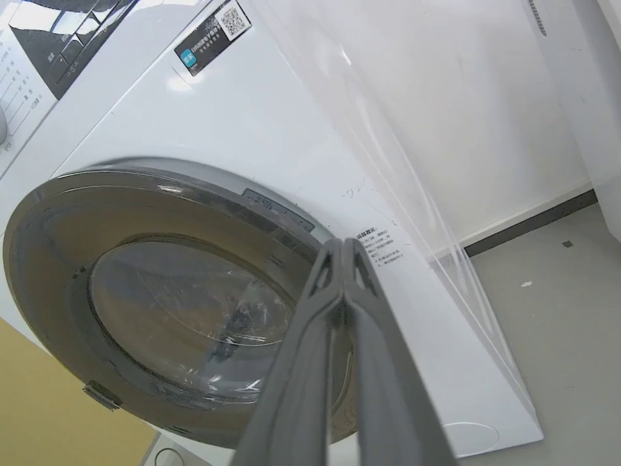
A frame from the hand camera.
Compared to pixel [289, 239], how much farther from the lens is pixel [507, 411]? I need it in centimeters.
about 15.5 cm
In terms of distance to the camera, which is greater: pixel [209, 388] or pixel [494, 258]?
pixel [494, 258]
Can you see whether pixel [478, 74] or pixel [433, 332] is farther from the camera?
pixel [478, 74]
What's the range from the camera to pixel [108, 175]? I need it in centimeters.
about 28.2 cm
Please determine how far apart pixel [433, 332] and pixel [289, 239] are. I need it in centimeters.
about 22.0 cm
